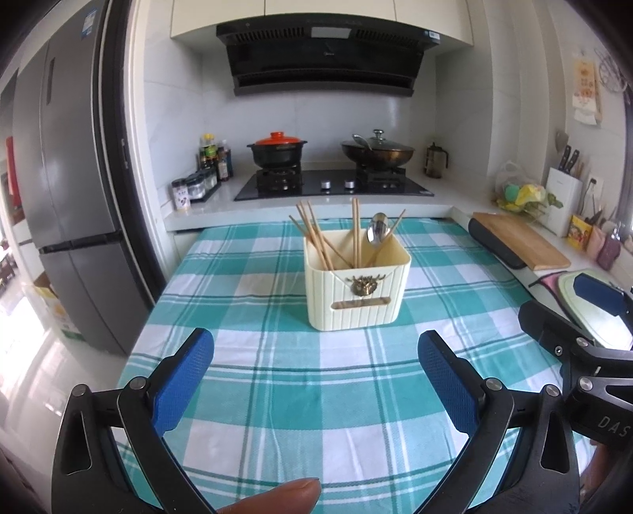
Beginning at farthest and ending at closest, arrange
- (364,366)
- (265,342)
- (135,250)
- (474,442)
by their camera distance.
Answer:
(135,250) > (265,342) > (364,366) > (474,442)

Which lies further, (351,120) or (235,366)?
(351,120)

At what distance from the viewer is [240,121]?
1.069 m

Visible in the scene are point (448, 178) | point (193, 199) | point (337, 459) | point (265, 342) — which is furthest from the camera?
point (448, 178)

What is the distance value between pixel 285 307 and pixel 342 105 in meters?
1.095

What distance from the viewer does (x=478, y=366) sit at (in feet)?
1.007

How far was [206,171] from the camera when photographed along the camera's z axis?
90.2 centimetres

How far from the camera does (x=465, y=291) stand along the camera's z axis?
463 millimetres

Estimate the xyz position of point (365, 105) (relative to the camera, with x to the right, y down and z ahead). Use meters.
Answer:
(0.268, -0.813, 1.066)

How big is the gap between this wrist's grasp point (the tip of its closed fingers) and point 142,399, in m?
0.094

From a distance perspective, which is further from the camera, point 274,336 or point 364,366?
point 274,336

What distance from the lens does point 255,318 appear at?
1.398 feet

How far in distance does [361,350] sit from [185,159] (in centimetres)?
99.6

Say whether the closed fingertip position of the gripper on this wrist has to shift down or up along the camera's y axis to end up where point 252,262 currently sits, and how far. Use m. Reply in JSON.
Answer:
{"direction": "up", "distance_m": 0.034}

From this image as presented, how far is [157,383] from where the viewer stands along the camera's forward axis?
66mm

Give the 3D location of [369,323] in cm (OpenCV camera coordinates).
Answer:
(9.5, 10.5, 40.1)

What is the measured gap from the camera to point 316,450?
0.762ft

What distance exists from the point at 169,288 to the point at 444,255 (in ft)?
2.308

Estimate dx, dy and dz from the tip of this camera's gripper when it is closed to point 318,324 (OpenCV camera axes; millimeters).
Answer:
(7, 68, 264)

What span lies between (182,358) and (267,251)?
21.90 inches

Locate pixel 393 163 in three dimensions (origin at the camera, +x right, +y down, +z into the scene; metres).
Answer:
(0.313, -0.389, 0.876)

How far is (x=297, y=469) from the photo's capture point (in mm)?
208

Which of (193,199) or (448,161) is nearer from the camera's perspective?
(193,199)

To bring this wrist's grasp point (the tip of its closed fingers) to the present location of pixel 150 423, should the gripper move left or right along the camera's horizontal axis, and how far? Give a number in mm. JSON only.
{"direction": "left", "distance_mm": 48}

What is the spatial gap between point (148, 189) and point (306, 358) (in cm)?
68.6

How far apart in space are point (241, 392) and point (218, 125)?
1241mm

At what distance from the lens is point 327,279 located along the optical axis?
34.0 centimetres
